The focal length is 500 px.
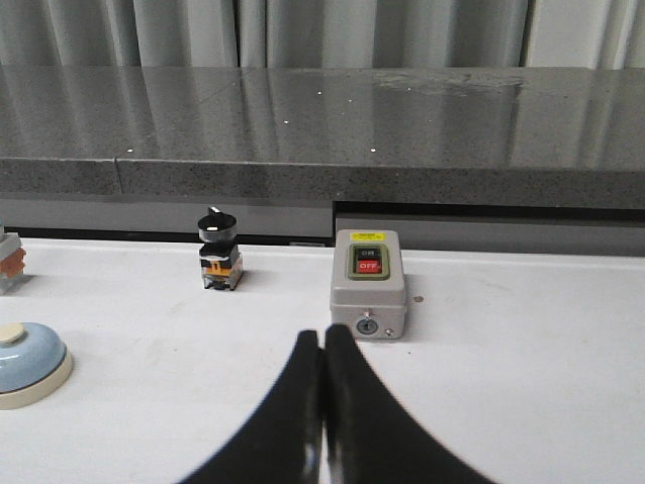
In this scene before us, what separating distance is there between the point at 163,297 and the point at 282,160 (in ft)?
0.578

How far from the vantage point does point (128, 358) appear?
0.386m

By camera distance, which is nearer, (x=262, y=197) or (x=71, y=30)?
(x=262, y=197)

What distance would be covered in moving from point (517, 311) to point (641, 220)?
0.593ft

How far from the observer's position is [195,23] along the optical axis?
1.048 metres

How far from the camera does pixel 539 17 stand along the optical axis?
0.983m

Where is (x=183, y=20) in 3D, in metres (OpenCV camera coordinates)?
(-0.300, -0.478, 1.069)

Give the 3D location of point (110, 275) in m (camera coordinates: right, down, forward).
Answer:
(-0.209, 0.033, 0.493)

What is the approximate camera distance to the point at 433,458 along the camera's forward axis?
66 mm

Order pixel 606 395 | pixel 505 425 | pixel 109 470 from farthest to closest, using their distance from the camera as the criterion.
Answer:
pixel 606 395 > pixel 505 425 > pixel 109 470

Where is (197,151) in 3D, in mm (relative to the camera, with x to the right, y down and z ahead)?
(-135, -98, 534)

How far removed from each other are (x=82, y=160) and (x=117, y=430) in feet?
0.980

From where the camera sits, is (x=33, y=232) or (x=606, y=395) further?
(x=33, y=232)

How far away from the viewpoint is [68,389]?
35.7cm

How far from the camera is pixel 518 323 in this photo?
0.418 metres

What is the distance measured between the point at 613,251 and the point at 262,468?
0.542 m

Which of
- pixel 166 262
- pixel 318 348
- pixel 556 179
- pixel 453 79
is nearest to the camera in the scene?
pixel 318 348

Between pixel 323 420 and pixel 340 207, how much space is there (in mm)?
445

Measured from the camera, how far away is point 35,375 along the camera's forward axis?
1.124ft

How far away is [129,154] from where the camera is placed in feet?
1.725

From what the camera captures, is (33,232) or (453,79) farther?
(453,79)

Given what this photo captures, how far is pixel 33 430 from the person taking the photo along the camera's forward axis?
1.065 feet

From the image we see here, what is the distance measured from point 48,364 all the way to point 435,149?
402mm
